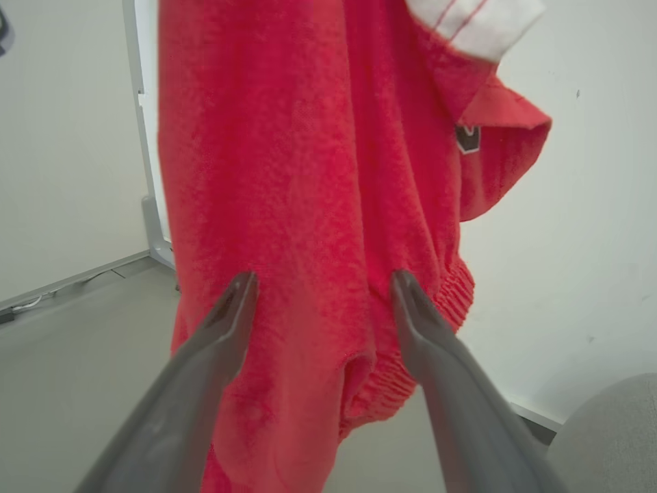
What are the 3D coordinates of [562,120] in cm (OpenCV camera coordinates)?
(31.2, -16.9, 44.7)

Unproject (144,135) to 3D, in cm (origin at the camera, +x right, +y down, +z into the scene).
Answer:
(-43.0, -25.7, 80.3)

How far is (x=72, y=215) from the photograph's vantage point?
73.2cm

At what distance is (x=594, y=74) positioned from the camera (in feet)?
1.364

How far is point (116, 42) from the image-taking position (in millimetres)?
701

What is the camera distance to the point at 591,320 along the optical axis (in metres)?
0.488

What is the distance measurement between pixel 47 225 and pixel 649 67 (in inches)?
40.56

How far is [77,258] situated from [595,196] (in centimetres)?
99.7

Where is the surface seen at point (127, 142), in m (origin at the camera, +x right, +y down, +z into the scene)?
(-0.459, -0.236, 0.786)

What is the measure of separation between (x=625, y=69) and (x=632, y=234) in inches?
8.15

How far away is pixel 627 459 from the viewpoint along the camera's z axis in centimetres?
29.9

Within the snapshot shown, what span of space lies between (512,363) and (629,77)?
1.495 ft

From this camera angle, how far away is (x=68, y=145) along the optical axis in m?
0.689

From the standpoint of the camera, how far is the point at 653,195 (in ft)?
1.345

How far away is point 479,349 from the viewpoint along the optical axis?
0.608 meters

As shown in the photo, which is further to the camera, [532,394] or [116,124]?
[116,124]

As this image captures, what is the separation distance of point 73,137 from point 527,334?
3.096 feet

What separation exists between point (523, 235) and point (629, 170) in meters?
0.150

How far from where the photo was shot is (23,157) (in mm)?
640

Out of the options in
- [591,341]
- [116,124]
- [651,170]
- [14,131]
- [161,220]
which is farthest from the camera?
[161,220]

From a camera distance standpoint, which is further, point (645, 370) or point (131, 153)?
point (131, 153)

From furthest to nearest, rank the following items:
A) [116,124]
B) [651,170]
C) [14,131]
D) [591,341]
[116,124] > [14,131] > [591,341] > [651,170]
